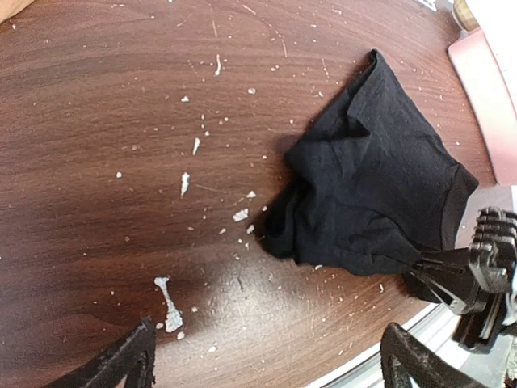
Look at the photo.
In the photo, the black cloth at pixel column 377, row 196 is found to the right of the gripper.
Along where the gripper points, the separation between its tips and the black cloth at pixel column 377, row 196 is 12.9 centimetres.
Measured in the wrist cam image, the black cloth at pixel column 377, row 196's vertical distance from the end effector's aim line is 0.4 centimetres up.
